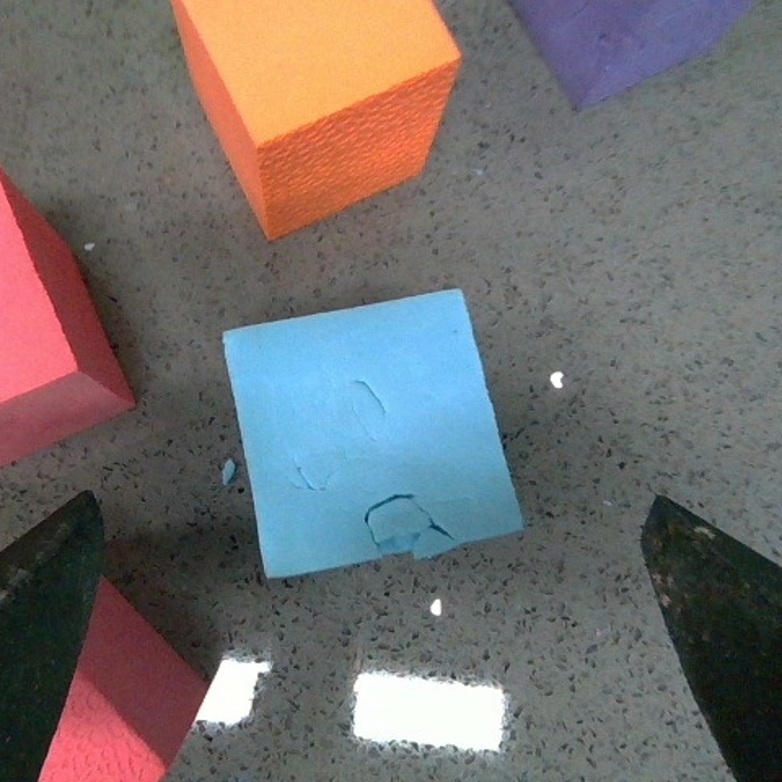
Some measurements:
the blue block near (377,456) lateral offset from jaws = 0.6 centimetres right
the blue block near (377,456) depth = 14.3 centimetres
